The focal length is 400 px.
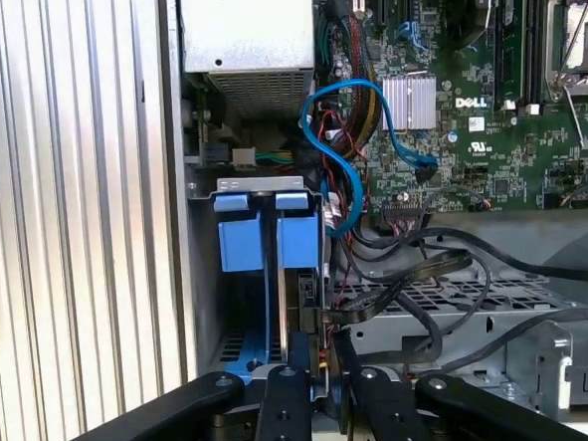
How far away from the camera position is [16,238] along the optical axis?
13.66 inches

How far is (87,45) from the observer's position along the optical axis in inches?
13.30

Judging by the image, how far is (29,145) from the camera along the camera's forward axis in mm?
341

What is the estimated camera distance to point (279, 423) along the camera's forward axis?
0.083 meters

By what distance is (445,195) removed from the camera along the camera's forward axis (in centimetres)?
34.1

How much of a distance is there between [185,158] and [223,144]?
0.089 feet

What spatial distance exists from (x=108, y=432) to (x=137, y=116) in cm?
31.3

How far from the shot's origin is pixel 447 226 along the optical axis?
1.161 feet

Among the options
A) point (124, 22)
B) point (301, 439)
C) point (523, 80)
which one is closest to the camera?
point (301, 439)

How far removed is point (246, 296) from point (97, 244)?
144 mm

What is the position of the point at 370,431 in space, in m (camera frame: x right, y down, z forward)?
(0.016, 0.045, 0.083)

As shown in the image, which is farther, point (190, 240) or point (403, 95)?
point (403, 95)

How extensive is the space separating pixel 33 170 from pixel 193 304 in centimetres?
24.6

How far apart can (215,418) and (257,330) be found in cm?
21.1

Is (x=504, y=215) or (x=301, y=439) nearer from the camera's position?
(x=301, y=439)

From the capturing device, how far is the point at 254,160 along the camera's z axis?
0.843 feet

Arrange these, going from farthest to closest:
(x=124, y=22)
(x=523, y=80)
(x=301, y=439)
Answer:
(x=124, y=22) > (x=523, y=80) > (x=301, y=439)

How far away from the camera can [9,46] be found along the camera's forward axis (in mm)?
335

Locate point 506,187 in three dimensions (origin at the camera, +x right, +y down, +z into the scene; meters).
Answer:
(0.184, -0.028, 0.343)

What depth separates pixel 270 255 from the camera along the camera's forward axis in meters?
0.222

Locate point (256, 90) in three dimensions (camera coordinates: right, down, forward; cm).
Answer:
(-2.1, -7.3, 22.1)

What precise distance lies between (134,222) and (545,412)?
13.07 inches

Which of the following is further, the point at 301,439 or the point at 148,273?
the point at 148,273
